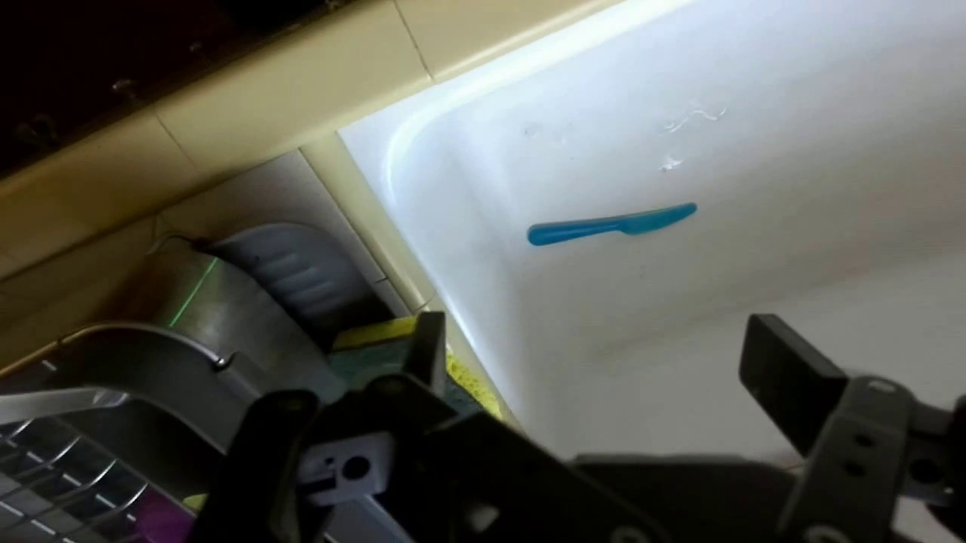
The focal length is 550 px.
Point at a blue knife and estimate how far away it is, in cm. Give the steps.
Pixel: (611, 225)
Edges: (527, 237), (692, 214)
Apparent size = √((692 - 527)² + (237 - 214)²) = 167 px
Actual size ≈ 16.9 cm
Depth = focal length · actual size / apparent size = 550 · 16.9 / 167 = 55.7 cm
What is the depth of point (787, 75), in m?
0.488
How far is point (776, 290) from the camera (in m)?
0.617
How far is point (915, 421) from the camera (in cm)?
10.9
